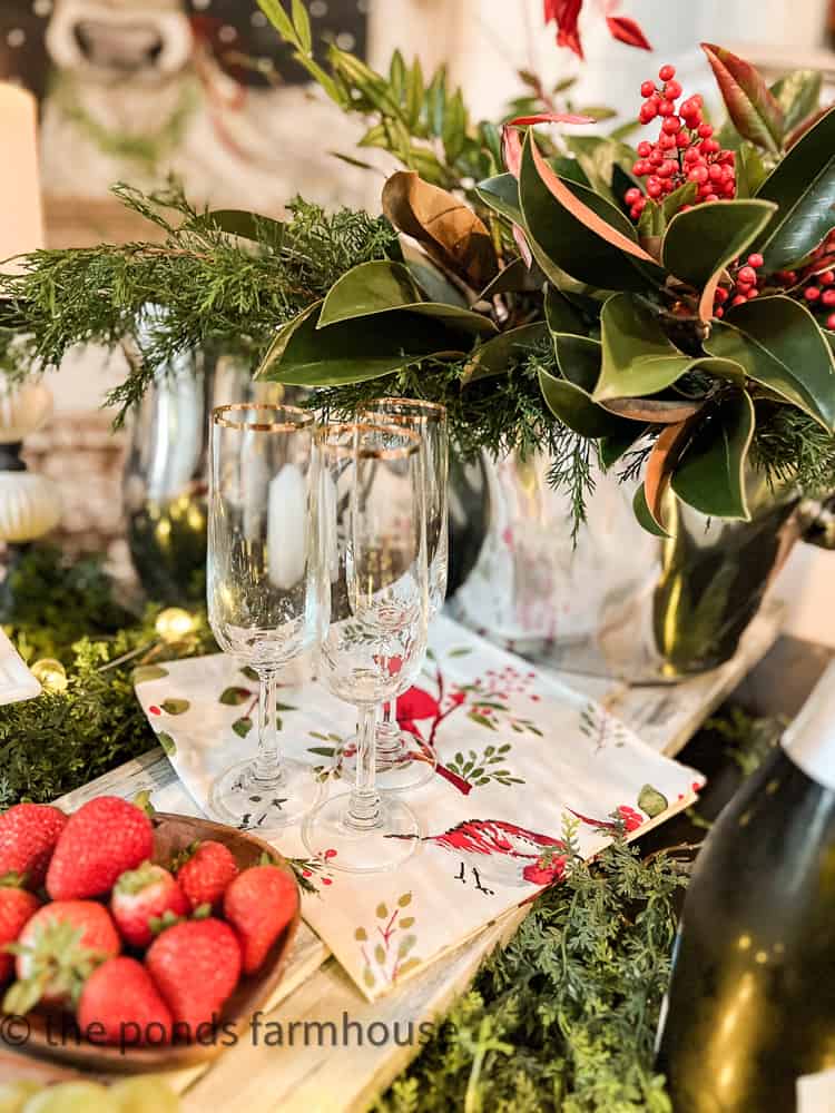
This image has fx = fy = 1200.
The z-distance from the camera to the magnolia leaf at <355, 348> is 56.2 centimetres.
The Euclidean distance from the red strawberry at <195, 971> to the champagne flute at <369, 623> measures 17.2 centimetres.
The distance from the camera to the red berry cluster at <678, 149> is 51.6 centimetres.
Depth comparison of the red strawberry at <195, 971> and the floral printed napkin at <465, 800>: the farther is the floral printed napkin.
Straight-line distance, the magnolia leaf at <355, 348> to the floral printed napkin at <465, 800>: 23.5 centimetres.
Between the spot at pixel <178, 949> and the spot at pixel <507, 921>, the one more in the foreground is the spot at pixel <178, 949>.
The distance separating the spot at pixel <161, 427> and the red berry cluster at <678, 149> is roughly 42.0 centimetres.
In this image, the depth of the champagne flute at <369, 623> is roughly 54.3 centimetres.
